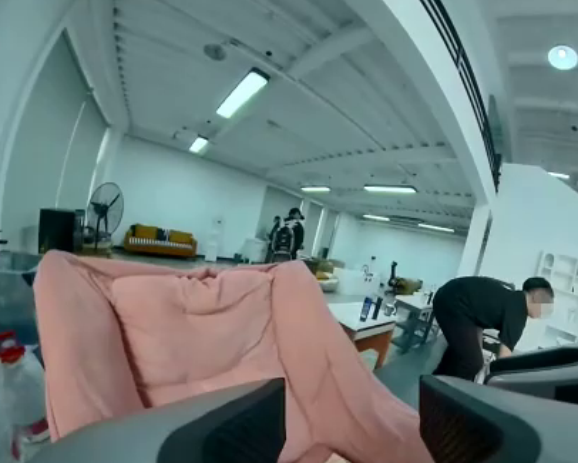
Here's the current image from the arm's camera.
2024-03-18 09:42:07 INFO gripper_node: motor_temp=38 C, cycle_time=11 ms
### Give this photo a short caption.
Pink seat in a spacious workshop

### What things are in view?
There is a pink padded chair, a standing fan, a yellow sofa, tables, ceiling lights, a railing, shelves and people in dark clothes.

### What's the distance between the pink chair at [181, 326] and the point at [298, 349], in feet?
1.0

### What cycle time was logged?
The logged cycle time was 11 ms.

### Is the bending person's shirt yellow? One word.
Black

